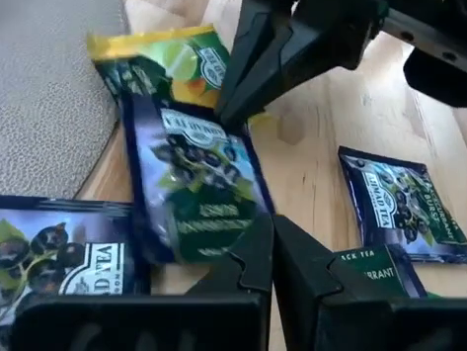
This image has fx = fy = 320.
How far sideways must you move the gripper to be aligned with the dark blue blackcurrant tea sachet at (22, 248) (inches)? That's 3.1 in left.
